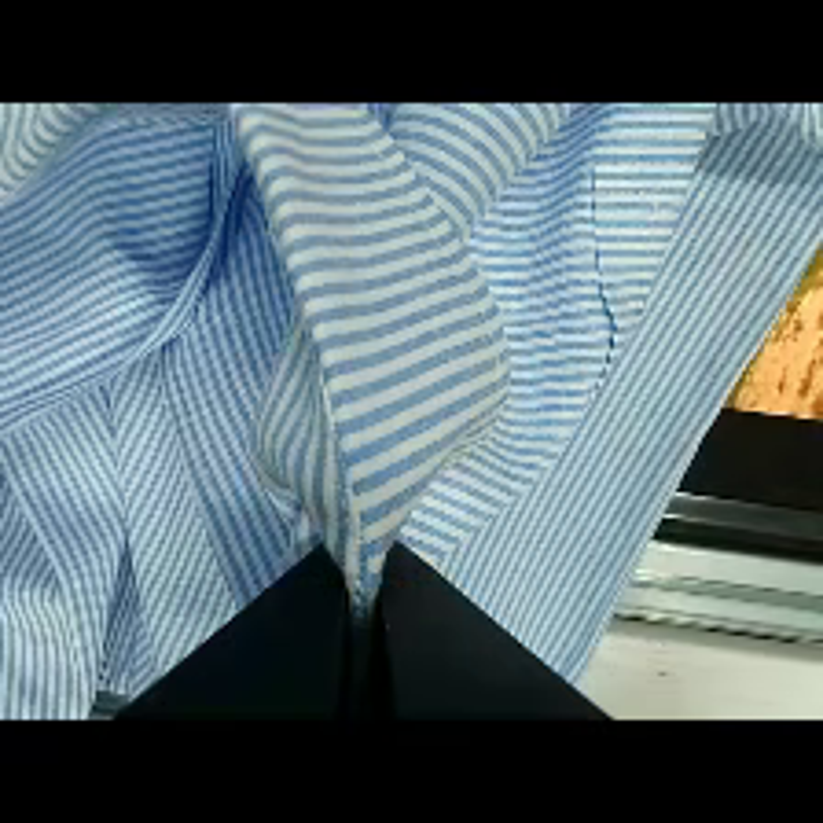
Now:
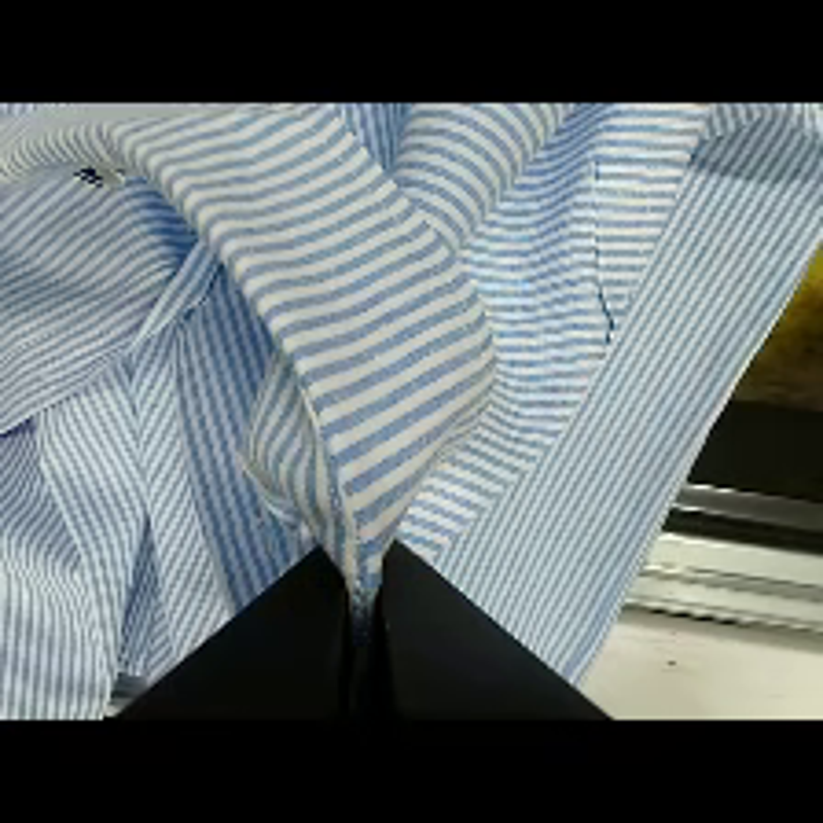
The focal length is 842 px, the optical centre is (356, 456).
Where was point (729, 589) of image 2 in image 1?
[715, 597]
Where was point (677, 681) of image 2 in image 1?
[668, 688]
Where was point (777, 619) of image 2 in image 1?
[763, 626]
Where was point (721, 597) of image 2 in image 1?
[708, 604]
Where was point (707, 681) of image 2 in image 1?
[695, 688]
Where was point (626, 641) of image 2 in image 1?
[615, 650]
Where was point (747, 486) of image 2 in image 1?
[733, 495]
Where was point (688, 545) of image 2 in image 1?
[675, 555]
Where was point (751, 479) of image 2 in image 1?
[737, 488]
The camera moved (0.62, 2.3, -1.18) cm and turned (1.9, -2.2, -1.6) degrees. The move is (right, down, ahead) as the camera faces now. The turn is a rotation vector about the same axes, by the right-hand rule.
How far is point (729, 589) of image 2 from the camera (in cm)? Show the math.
In image 1: (715, 597)
Lens distortion: small
Without the rotation = (715, 597) rotated by (-1.9, 2.2, 1.6) degrees = (752, 639)
Disparity in y = 639 − 589 = 50 px
Pixels from centre = 639 − 456 = 183 px
Depth = (focal length × move down − pixels from centre × move ahead) / disparity = (842 × 2.3 − 183 × (-1.18)) / 50 = (1936.6 − (-215.94)) / 50 = 2152.54 / 50 = 43.1 cm
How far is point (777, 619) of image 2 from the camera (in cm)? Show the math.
In image 1: (763, 626)
Lens distortion: small
Without the rotation = (763, 626) rotated by (-1.9, 2.2, 1.6) degrees = (801, 671)
Disparity in y = 671 − 619 = 52 px
Pixels from centre = 671 − 456 = 215 px
Depth = (focal length × move down − pixels from centre × move ahead) / disparity = (842 × 2.3 − 215 × (-1.18)) / 52 = (1936.6 − (-253.7)) / 52 = 2190.3 / 52 = 42.1 cm
